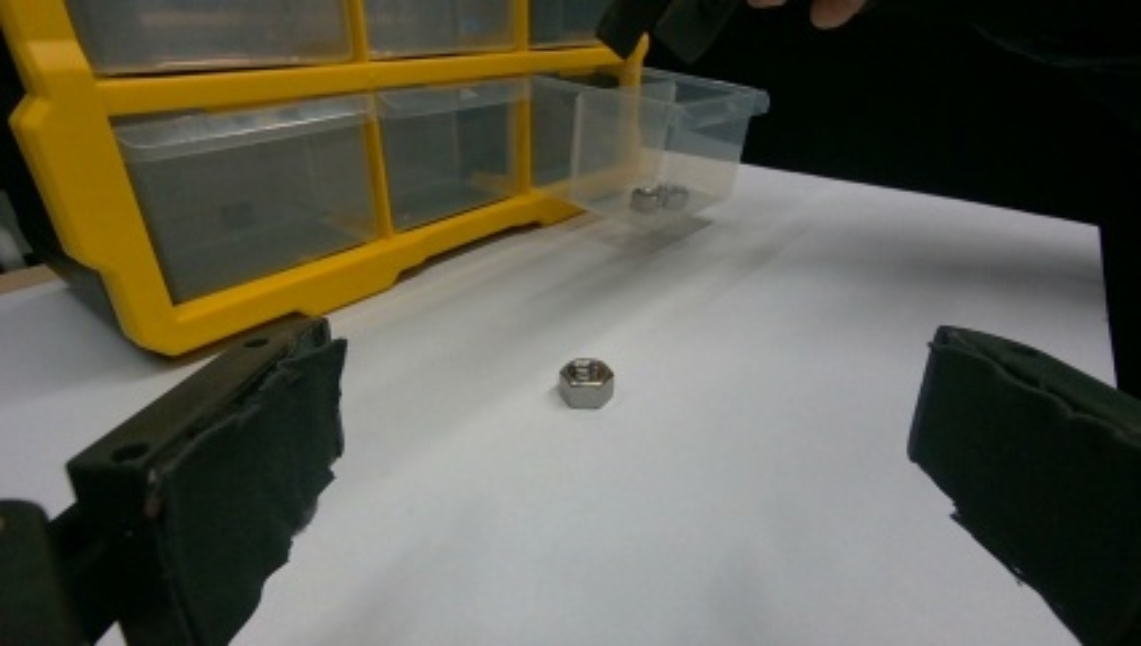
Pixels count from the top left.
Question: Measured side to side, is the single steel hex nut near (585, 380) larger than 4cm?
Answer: No

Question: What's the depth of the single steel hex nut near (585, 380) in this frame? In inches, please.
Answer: 9.7in

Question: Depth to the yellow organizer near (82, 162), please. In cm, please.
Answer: 21.3cm

